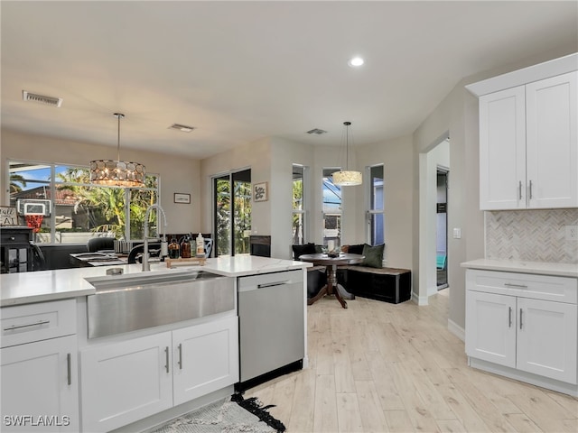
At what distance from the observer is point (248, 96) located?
3891 mm

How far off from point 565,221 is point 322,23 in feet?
8.53

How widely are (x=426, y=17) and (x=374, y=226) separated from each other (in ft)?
13.8

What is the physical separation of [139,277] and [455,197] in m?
3.28

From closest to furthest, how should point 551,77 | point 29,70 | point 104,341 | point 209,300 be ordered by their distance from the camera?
point 104,341
point 209,300
point 551,77
point 29,70

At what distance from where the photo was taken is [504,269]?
2.48 meters

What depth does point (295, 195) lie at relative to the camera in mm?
6258

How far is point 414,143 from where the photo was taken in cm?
534

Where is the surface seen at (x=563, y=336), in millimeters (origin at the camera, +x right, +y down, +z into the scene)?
(1912, 841, 2238)

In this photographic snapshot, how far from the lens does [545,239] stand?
9.32 feet

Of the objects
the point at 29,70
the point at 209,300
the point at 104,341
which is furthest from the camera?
the point at 29,70

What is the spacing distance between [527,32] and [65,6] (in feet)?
11.4

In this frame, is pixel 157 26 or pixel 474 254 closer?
pixel 157 26

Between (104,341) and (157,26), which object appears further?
(157,26)

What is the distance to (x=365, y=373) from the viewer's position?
8.61 ft

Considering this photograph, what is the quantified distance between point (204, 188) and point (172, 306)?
19.4 feet

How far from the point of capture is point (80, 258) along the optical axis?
419 cm

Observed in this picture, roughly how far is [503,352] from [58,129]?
6528 mm

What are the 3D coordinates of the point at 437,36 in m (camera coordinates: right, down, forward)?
(1.21, -1.47, 2.61)

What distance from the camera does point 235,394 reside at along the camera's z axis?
2266mm

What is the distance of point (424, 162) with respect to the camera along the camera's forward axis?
5137 mm

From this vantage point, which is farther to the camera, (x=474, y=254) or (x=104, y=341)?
(x=474, y=254)

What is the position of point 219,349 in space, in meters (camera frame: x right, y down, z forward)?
(-0.47, 0.90, 2.16)
